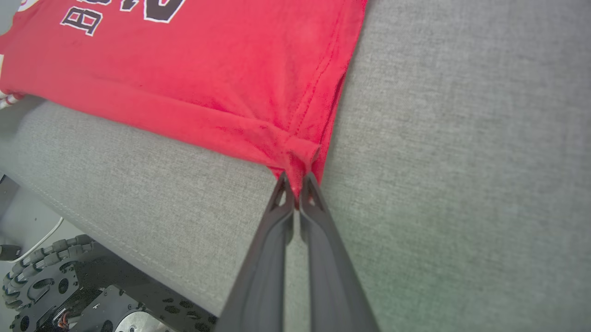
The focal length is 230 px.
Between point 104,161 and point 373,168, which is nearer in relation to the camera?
point 373,168

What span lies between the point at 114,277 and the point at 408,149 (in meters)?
0.52

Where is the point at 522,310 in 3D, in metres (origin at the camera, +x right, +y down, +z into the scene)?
(0.095, 0.061, 0.086)

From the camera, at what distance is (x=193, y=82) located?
0.15 metres

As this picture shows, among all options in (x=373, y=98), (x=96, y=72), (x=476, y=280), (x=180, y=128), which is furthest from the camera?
(x=96, y=72)

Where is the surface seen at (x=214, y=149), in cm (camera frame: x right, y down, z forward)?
(-4.8, -0.8, 13.5)

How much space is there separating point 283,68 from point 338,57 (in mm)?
33

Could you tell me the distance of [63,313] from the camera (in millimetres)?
363

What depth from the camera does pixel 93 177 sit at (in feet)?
0.54

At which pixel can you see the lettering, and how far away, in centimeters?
[80, 20], 20.5 centimeters

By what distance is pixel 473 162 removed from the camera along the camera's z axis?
0.10 metres

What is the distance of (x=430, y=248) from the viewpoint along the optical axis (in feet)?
0.32

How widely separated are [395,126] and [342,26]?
0.07 m

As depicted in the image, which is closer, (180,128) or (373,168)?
(373,168)

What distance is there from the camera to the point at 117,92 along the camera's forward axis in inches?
6.53

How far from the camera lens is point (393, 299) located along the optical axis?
3.98 inches

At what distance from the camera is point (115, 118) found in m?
0.16

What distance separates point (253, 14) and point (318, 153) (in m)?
0.11
